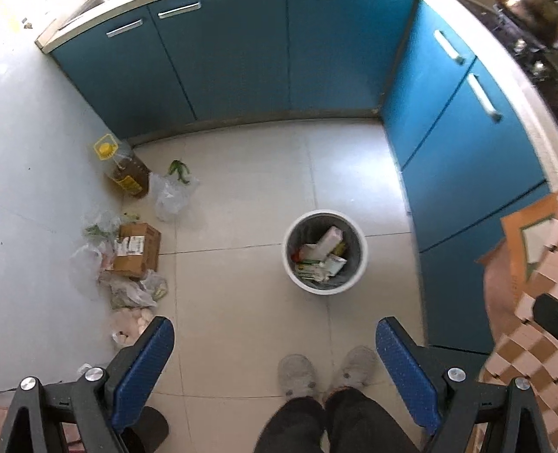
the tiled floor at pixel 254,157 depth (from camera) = 108 cm
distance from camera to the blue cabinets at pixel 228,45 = 68 cm
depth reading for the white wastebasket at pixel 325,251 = 78 cm
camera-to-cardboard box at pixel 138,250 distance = 84 cm
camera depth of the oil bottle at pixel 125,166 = 89 cm
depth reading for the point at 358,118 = 112 cm
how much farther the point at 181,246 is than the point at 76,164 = 25 cm
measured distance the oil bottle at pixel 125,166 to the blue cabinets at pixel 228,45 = 60 cm
